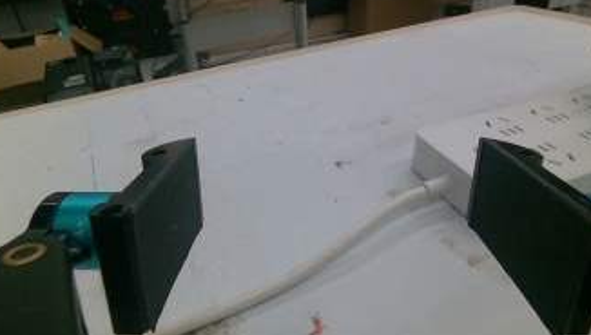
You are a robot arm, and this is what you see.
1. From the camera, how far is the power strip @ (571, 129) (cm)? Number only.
26.0
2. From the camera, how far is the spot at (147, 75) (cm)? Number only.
237.7
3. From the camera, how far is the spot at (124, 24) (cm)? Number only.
248.8
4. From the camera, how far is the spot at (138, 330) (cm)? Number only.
7.4
